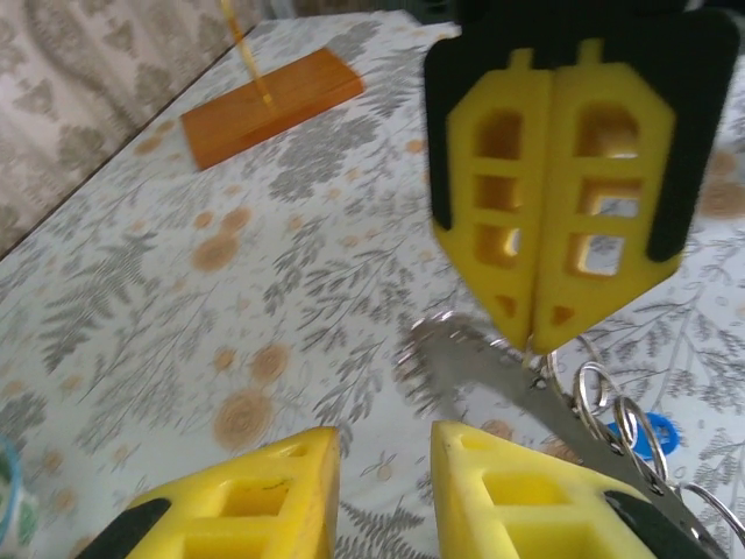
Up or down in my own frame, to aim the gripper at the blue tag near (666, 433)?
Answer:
Go down.
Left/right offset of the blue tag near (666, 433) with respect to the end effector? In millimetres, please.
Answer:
For the blue tag near (666, 433): 147 millimetres right.
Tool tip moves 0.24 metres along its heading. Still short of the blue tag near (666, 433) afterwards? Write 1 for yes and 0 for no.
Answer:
0
